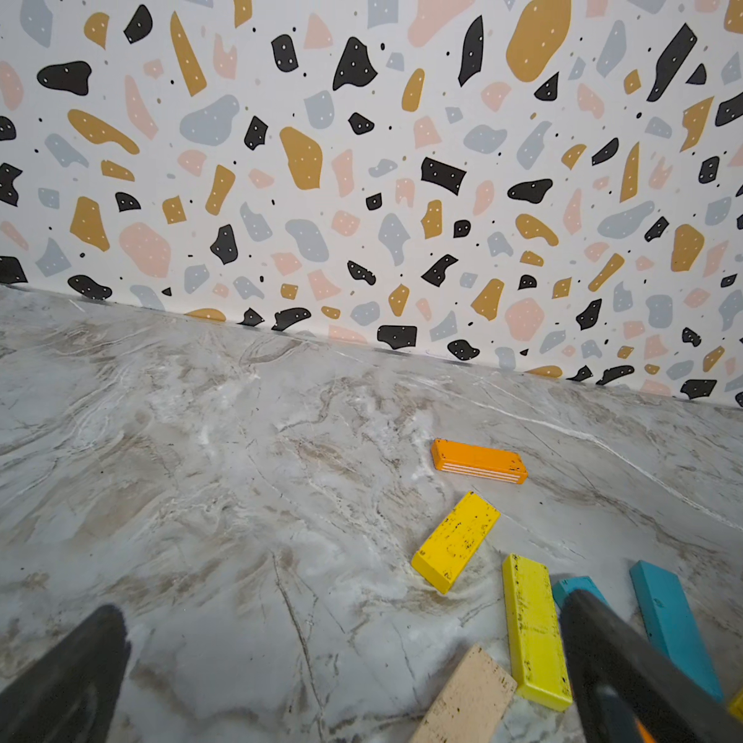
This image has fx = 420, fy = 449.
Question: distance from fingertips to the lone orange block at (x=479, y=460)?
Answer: 32.8 cm

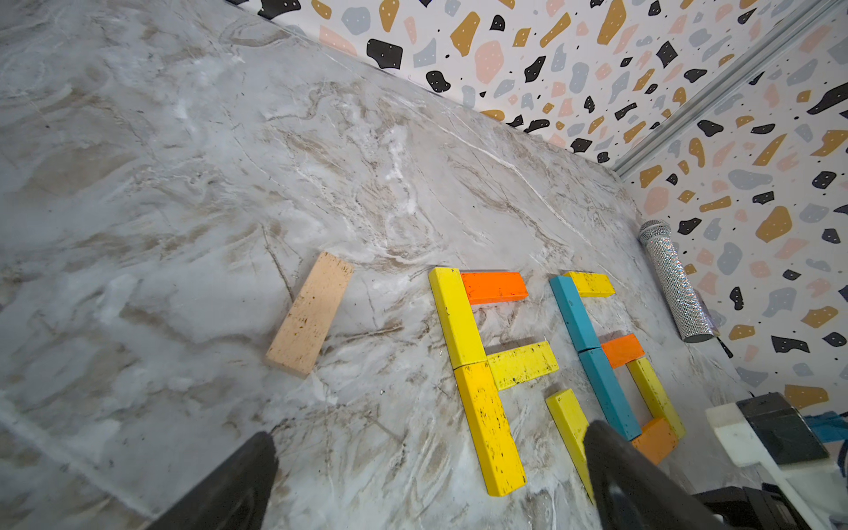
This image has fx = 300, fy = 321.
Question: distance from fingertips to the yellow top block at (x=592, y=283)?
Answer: 39.7 cm

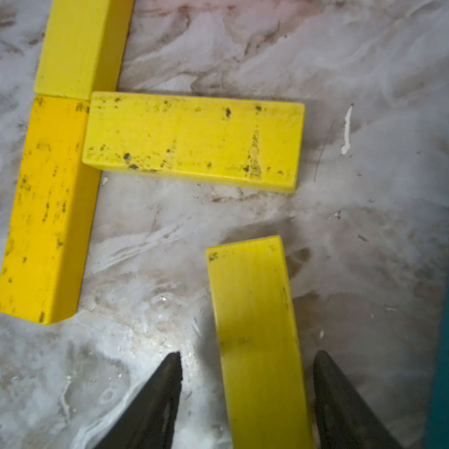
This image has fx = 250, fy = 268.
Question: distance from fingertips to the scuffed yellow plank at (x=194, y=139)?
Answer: 8.4 cm

